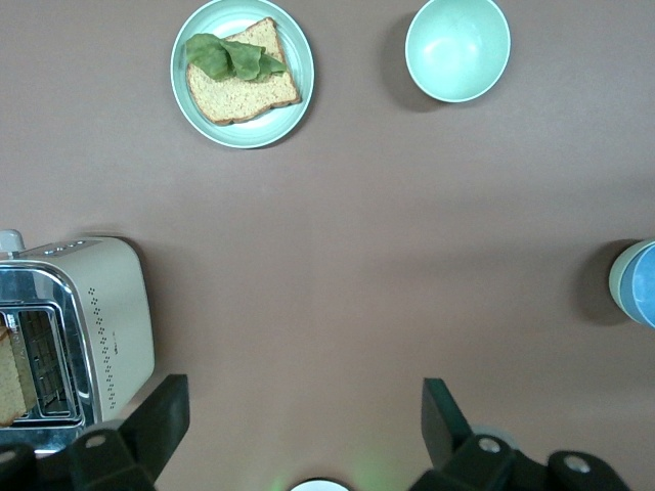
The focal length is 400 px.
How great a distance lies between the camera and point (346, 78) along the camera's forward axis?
1.864ft

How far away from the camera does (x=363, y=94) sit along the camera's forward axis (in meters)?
0.572

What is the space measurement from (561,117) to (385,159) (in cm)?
26.4

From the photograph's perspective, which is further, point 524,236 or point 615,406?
point 615,406

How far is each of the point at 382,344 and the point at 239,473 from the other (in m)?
0.355

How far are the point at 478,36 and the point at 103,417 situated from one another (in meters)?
0.705

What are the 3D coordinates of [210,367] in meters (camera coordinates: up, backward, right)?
(-0.198, -0.665, -0.203)

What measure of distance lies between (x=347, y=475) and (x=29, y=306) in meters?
0.568

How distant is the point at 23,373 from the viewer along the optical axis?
1.570ft

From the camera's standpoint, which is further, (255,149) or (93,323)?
(255,149)

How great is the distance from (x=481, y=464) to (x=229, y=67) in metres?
0.558

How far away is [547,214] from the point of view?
23.84 inches

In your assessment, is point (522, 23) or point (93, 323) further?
point (522, 23)

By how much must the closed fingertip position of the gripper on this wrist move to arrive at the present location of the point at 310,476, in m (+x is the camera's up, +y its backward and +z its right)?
(-0.345, -0.545, -0.026)

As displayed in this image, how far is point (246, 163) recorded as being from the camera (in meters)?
0.594

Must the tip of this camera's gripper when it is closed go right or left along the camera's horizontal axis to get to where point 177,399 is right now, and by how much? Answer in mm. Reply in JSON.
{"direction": "left", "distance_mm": 44}

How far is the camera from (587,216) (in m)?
0.606

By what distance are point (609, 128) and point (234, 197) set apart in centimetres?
56.6

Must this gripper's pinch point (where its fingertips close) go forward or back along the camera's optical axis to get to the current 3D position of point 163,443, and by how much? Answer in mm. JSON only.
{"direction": "back", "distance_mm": 35}

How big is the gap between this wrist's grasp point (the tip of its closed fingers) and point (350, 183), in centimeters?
46.5

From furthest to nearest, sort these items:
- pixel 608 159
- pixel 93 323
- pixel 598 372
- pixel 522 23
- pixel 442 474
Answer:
pixel 598 372, pixel 608 159, pixel 522 23, pixel 93 323, pixel 442 474

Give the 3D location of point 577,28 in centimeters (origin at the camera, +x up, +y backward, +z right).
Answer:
(31.1, -55.2, 34.6)

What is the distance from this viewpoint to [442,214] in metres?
0.607

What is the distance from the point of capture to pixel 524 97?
571 mm

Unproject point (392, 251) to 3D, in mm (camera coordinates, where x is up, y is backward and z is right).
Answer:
(-2, -619, 96)

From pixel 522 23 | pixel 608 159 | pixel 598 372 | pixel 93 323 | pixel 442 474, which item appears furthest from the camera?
pixel 598 372

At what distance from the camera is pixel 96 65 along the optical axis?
56.6cm
